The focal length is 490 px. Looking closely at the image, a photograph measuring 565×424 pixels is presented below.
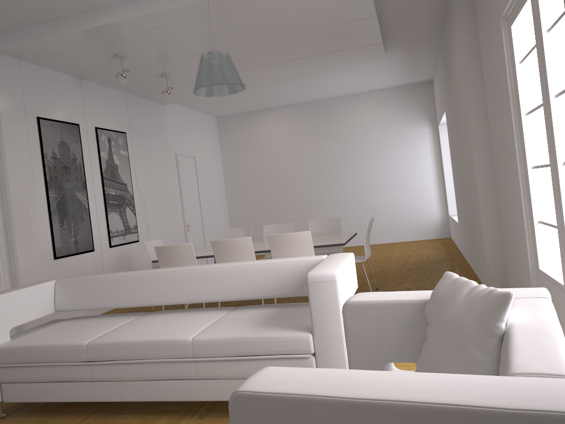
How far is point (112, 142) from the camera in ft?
24.6

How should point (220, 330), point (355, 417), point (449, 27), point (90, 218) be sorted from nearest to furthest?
1. point (355, 417)
2. point (220, 330)
3. point (449, 27)
4. point (90, 218)

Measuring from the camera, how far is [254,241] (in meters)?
12.0

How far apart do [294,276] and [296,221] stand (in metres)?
8.32

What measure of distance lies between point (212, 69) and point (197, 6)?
1406mm

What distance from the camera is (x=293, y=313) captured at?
326cm

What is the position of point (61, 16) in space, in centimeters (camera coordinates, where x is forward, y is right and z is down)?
(521, -235, -197)

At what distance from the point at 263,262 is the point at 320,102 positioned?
8.49m

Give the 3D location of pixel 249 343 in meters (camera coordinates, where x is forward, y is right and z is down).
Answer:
(2.86, -0.19, 0.83)

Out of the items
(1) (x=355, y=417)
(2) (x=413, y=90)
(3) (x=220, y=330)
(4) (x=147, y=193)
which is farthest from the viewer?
(2) (x=413, y=90)

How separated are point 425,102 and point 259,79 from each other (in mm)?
4483

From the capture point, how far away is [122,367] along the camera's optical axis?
10.2ft

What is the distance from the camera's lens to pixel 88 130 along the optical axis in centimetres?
697

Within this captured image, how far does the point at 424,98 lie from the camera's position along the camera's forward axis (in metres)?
10.9

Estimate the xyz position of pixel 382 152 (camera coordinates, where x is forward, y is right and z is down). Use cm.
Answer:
(1117, 229, -113)

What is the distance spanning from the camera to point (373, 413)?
3.44ft

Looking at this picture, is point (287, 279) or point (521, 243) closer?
point (287, 279)

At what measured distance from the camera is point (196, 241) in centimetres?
1026

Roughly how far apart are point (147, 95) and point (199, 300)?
18.6 ft

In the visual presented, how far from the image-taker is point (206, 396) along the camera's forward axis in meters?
2.97

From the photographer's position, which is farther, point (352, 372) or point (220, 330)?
point (220, 330)

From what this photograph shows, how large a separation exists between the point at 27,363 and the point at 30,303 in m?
0.57

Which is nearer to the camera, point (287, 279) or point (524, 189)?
point (287, 279)
